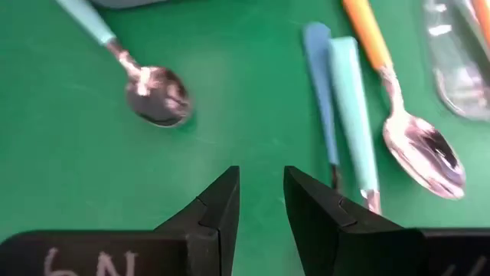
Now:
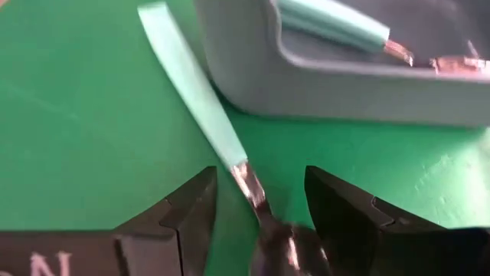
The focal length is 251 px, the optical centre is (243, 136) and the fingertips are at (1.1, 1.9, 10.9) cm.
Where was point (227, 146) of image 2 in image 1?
[97, 28]
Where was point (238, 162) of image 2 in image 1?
[109, 39]
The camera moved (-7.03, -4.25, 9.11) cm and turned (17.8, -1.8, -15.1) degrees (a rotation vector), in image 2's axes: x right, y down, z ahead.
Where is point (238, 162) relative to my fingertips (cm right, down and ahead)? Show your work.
Match in image 1: (109, 39)
Lens distortion: small
With the camera's turn undone = (109, 39) rotated by (-17.8, 1.8, 15.1) degrees = (147, 94)
Shift in x = 147 − 238 = -91 px
Pixels from centre = 147 − 243 = -96 px
Depth = (focal length × move right − pixels from centre × move ahead) / shift = (251 × (-7.03) − (-96) × 9.11) / (-91) = (-1764.53 − (-874.56)) / (-91) = -889.97 / (-91) = 9.8 cm
Right of the camera = (x − centre x) × depth / focal length = (238 − 243) × 9.8 / 251 = -0.2 cm
Down from the camera = (y − centre y) × depth / focal length = (162 − 136) × 9.8 / 251 = 1.0 cm
From the fingertips = (right, down, depth) − fingertips = (-0.2, 1.0, 9.8) − (1.1, 1.9, 10.9) = (-1.3, -0.9, -1.1) cm
Is that point where the fingertips would close? maybe
